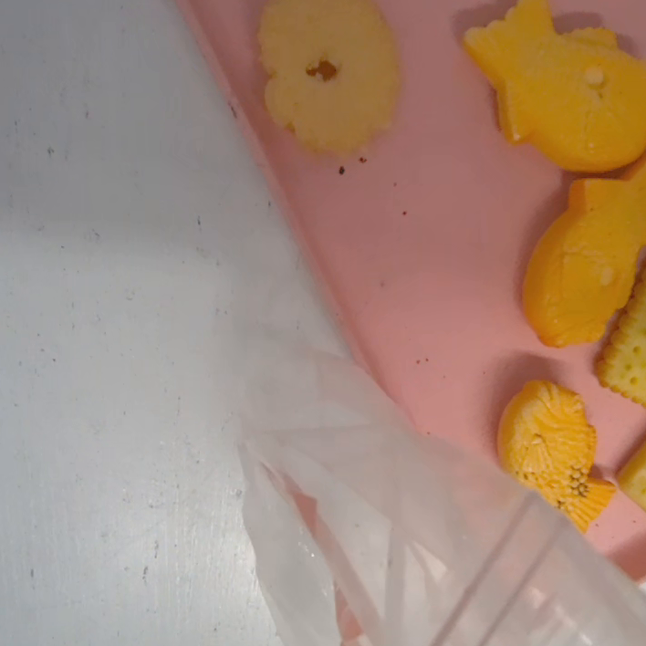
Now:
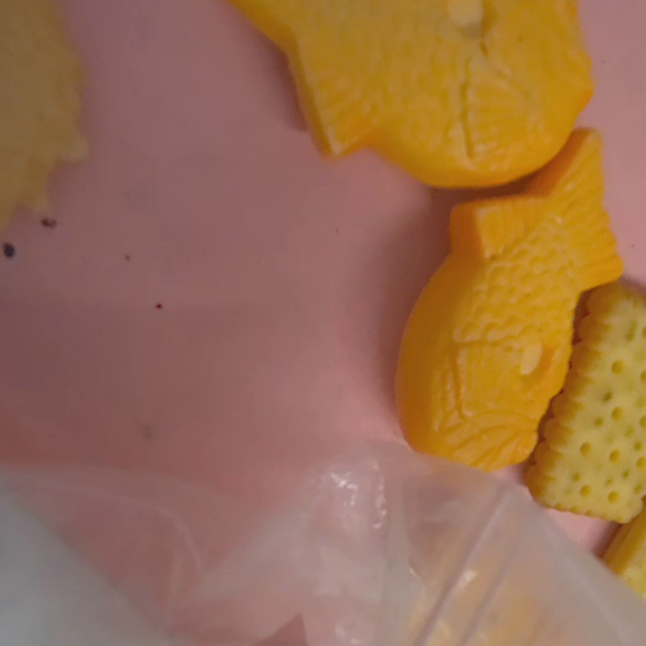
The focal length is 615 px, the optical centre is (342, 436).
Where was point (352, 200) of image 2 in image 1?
[516, 172]
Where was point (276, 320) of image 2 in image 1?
[462, 233]
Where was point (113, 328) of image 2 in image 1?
[379, 220]
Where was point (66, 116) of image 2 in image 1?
[389, 106]
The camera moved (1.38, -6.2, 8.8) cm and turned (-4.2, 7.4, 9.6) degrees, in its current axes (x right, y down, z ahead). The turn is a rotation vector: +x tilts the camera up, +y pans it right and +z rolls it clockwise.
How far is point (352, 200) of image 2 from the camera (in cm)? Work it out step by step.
Match in image 1: (516, 172)
Lens distortion: small, but non-square pixels can throw off triangulation
Estimated depth ≈ 11.1 cm
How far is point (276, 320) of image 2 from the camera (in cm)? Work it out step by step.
Match in image 1: (462, 233)
Lens distortion: small, but non-square pixels can throw off triangulation
Estimated depth ≈ 11.4 cm
